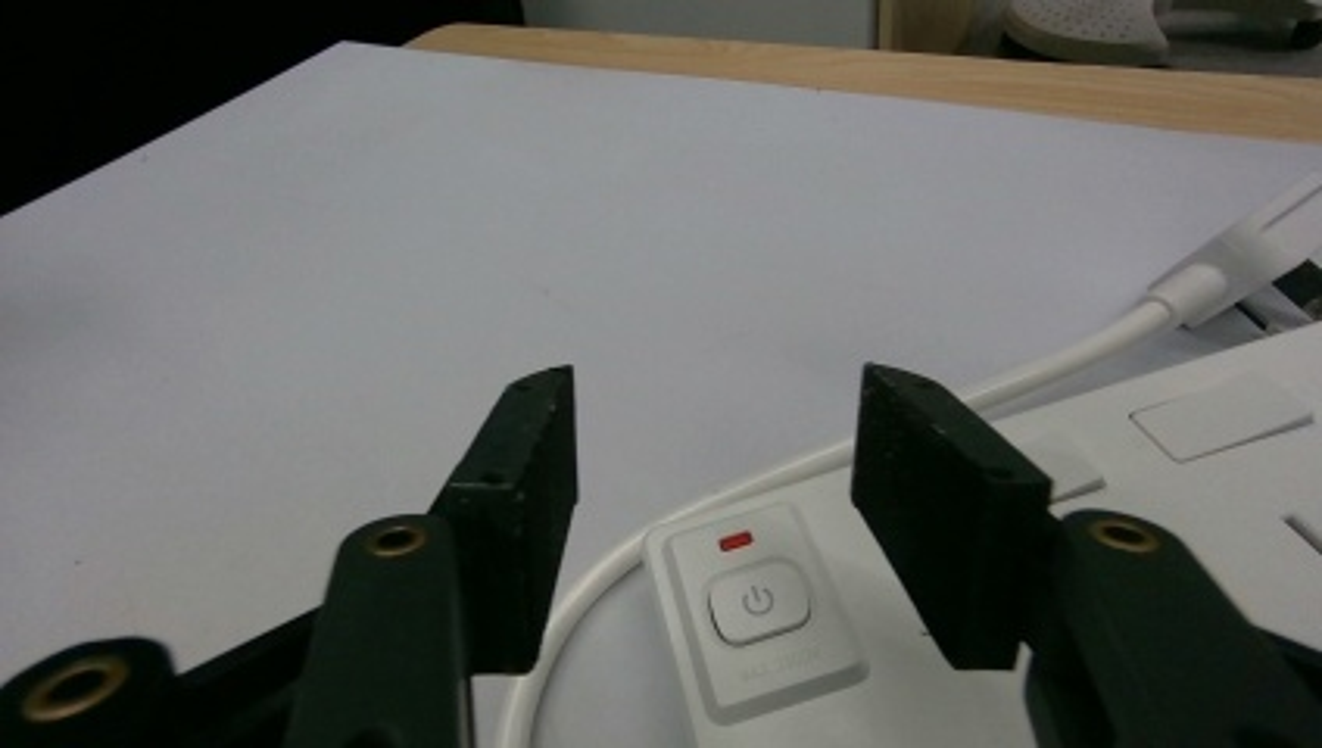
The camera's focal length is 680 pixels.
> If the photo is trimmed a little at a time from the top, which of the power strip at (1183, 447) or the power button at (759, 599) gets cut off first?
the power strip
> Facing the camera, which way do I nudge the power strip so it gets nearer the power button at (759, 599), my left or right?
right
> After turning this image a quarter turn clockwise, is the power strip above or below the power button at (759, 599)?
below
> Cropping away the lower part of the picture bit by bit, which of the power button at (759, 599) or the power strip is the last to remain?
the power strip
